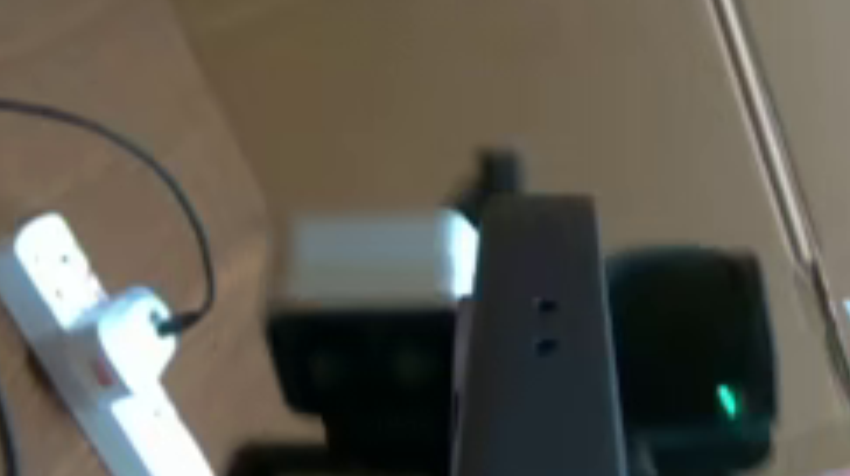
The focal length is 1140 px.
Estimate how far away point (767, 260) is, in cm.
102.8
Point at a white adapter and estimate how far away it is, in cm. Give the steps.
Position in the image: (99, 341)
Opposite edges: (70, 404), (173, 338)
Apparent size = sqrt((173 - 70)**2 + (404 - 338)**2) = 122 px
Actual size ~ 6.7 cm
Distance = focal length * actual size / apparent size = 1140 * 6.7 / 122 = 62.6 cm
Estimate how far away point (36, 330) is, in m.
0.627
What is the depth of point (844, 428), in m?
1.093
